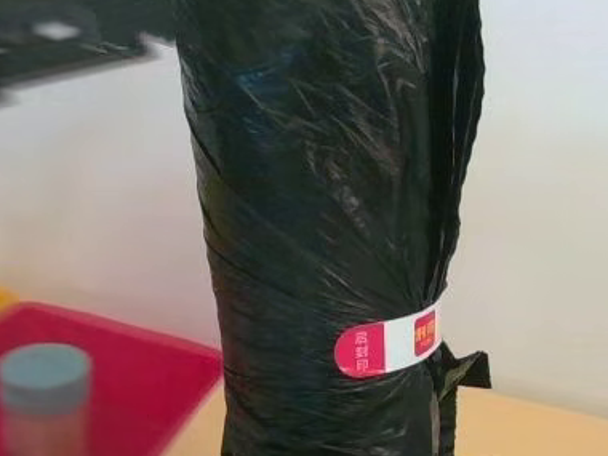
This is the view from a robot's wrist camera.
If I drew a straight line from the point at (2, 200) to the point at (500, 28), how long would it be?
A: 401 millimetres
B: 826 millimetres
A
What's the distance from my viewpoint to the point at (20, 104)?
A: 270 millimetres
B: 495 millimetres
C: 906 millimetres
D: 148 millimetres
B
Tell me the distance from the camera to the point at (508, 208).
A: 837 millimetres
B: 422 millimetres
B
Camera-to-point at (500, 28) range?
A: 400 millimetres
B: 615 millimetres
A
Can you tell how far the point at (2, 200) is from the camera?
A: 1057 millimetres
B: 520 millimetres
B
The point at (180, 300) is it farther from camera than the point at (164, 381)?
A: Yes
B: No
A
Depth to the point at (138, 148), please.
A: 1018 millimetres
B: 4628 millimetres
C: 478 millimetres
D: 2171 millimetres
C
